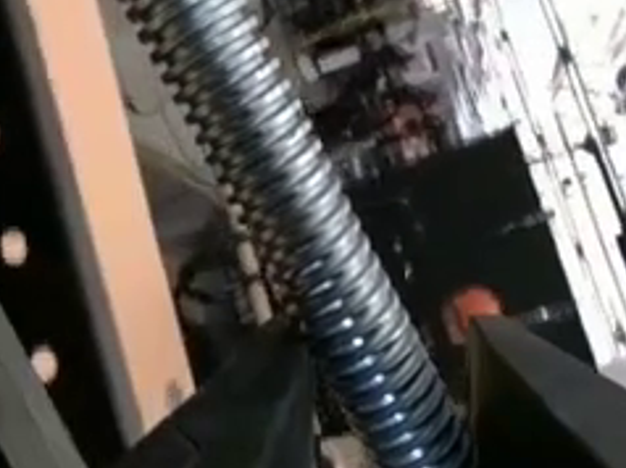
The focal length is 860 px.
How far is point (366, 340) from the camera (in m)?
0.096
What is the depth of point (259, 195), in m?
0.095
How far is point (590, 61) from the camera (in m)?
3.182
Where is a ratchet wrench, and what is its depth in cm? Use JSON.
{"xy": [248, 140], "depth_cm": 9.4}
